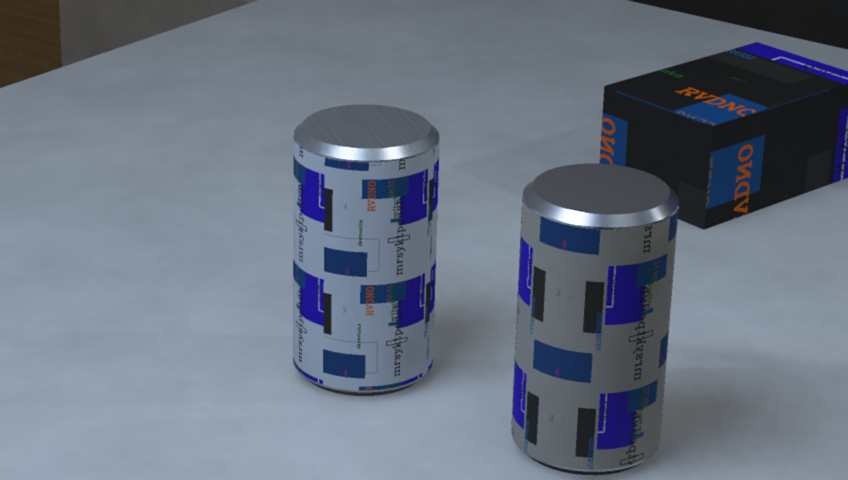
Question: the depth at the can at (593,317)?
Answer: 35.1 inches

Question: Note to self: check how much farther the box at (731,130) is from the camera than the point at (415,459).
Answer: 9.2 inches

Question: How far is the point at (280,258) from where the picture was taken?
Answer: 44.5 inches

Question: What distance separates the point at (346,333) from the camera?
Answer: 38.3 inches

Question: Kindly provide the distance between the can at (593,317) and the box at (731,130).
Answer: 12.1 inches

Question: Please tell me whether the point at (685,441) or the point at (723,102) is farther from the camera.
Answer: The point at (723,102)

Question: Guess how far the point at (835,95) is from the lens.
Answer: 48.2 inches

Question: How far is the point at (505,261) from me, looking through this camera?
Answer: 44.7 inches

